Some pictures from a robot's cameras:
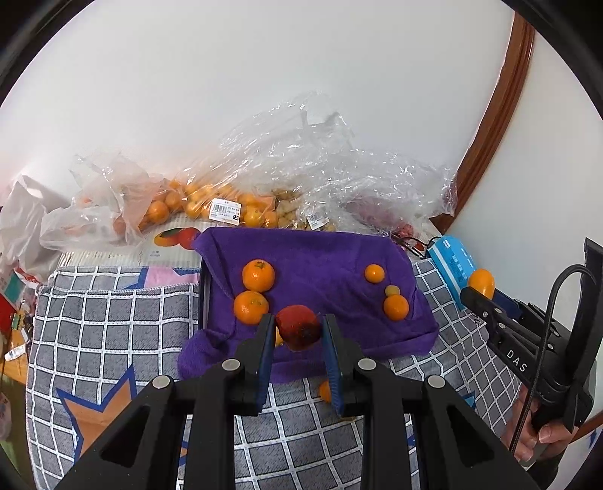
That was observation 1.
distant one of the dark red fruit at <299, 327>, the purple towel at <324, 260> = the purple towel
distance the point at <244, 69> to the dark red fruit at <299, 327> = 39.5 cm
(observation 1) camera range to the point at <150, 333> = 23.0 cm
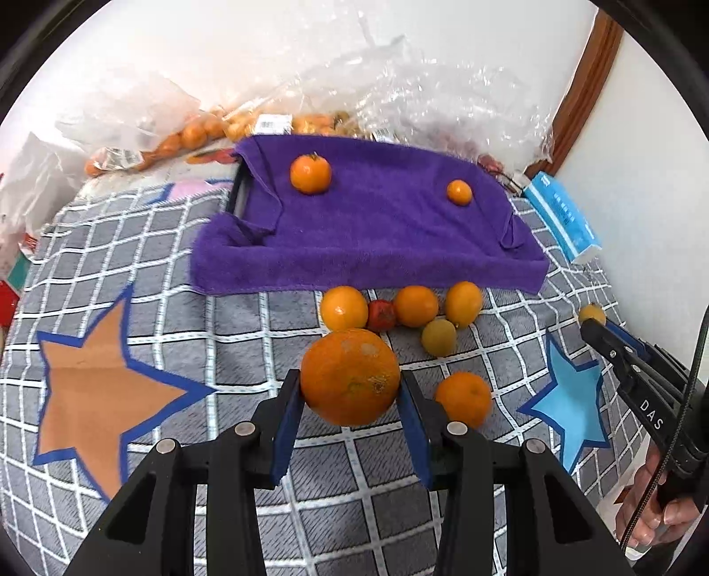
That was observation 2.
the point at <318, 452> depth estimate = 14.5 cm
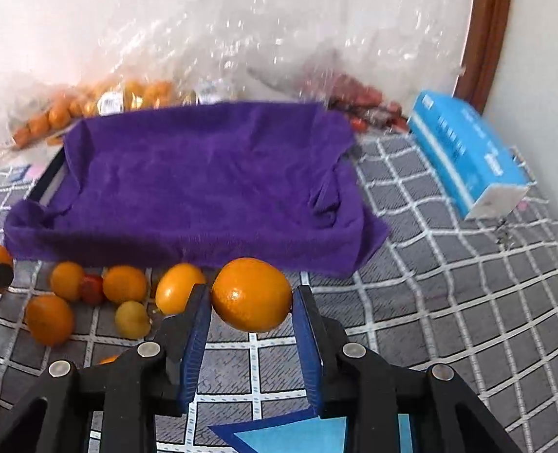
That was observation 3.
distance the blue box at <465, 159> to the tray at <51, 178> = 45.5 cm
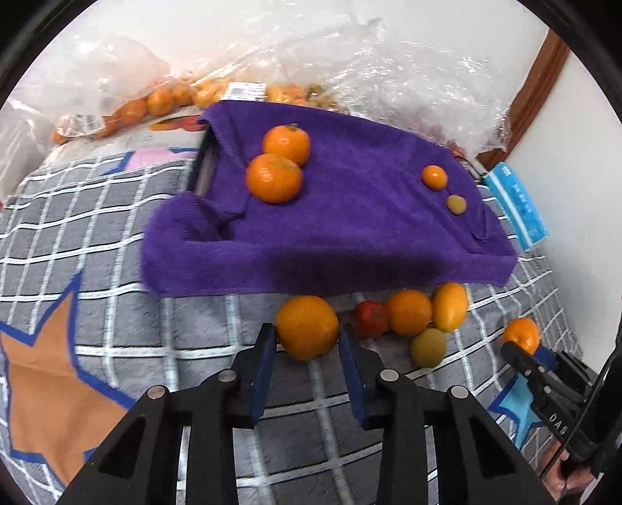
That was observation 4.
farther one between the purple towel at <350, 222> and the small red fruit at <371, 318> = the purple towel
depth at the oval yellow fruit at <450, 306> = 15.3 cm
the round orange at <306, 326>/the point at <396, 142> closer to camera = the round orange at <306, 326>
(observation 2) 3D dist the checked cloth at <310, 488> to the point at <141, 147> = 38.0 cm
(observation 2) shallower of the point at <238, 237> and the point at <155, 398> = the point at <155, 398>
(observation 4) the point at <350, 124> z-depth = 24.8 cm
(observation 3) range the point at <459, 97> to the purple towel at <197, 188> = 55.2 cm
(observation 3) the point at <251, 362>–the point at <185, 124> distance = 28.5 cm
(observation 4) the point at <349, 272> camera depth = 14.4 cm
